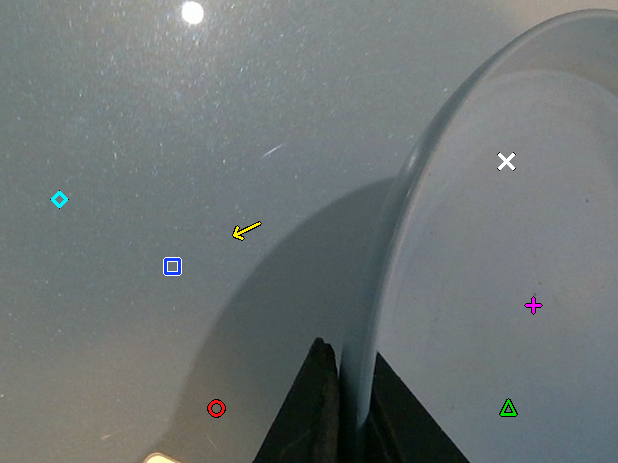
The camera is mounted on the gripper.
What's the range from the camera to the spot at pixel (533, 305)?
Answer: Roughly 14.5 centimeters.
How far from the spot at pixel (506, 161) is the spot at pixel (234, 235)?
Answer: Roughly 8.1 centimeters.
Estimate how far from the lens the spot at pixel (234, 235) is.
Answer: Roughly 15.1 centimeters.
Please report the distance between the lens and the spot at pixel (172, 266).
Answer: Roughly 14.3 centimeters.
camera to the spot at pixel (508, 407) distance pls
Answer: Roughly 13.8 centimeters.
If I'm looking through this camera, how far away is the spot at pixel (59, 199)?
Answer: Roughly 13.2 centimeters.
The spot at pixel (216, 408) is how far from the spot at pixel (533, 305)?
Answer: Roughly 9.8 centimeters.
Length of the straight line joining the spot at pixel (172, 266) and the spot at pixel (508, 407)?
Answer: Roughly 10.3 centimeters.
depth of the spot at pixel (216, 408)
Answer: Roughly 14.7 centimeters.
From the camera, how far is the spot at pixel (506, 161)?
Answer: Roughly 14.0 centimeters.
